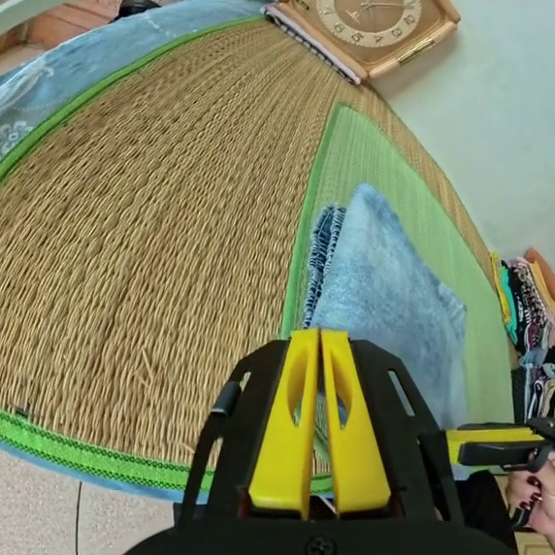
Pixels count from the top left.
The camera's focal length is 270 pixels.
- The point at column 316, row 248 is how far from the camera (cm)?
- 30.2 cm
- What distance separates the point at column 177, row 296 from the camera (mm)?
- 201 mm
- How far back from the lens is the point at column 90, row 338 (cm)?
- 15.2 cm
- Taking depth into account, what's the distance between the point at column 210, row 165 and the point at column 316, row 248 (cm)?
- 14.5 cm
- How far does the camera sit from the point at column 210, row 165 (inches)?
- 11.0 in
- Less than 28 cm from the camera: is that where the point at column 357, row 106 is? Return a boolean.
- false
